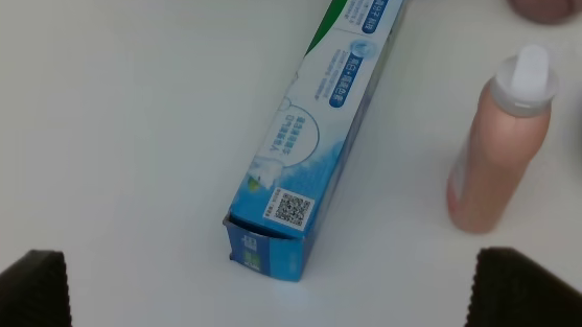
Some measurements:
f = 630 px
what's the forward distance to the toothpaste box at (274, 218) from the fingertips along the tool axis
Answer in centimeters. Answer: 16cm ahead.
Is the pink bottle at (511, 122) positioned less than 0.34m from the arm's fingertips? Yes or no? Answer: yes
